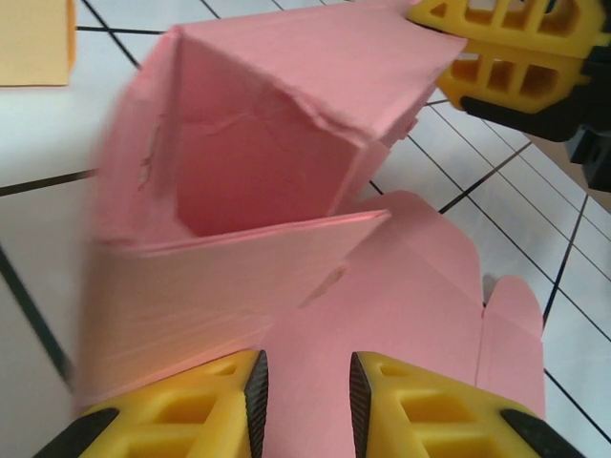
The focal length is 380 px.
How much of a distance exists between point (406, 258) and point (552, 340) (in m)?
0.119

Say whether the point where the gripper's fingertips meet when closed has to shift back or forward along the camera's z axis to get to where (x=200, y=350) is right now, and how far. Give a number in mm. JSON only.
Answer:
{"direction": "back", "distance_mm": 20}

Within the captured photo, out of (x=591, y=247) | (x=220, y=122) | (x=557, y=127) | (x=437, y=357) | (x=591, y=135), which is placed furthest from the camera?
(x=591, y=247)

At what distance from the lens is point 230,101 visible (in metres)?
0.061

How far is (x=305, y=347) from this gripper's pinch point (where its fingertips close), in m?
0.062

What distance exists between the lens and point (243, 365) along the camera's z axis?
0.081 m

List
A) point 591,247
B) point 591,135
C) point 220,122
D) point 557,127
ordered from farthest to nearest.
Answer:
point 591,247, point 591,135, point 557,127, point 220,122

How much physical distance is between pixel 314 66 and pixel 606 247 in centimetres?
47.4

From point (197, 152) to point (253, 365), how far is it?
0.046 m

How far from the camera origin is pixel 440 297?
215 mm

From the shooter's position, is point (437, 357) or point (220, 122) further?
point (437, 357)

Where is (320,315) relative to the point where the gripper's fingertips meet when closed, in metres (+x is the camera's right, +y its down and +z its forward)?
(0.006, 0.003, 0.074)

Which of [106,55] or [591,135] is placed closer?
[591,135]

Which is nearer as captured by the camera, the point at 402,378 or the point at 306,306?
the point at 402,378

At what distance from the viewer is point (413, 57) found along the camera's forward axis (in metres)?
0.093

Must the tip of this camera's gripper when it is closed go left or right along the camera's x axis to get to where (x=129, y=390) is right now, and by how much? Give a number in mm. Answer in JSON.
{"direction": "left", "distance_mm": 34}

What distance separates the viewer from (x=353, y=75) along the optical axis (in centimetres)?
6.9

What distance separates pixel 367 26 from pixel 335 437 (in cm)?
13.7

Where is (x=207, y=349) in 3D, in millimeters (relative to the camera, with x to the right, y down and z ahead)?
(-19, 24, 75)

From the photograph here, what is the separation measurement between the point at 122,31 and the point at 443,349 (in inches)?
10.12

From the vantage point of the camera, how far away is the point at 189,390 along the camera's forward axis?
71 millimetres

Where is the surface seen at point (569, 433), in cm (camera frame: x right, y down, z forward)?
(14.1, 10.8, 19.9)

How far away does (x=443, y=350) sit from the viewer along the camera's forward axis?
0.190 metres

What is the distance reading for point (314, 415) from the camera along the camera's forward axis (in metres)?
0.138

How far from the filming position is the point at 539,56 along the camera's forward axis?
0.390ft

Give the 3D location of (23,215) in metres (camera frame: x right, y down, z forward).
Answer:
(-0.099, -0.006, 0.132)

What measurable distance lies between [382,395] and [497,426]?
0.062ft
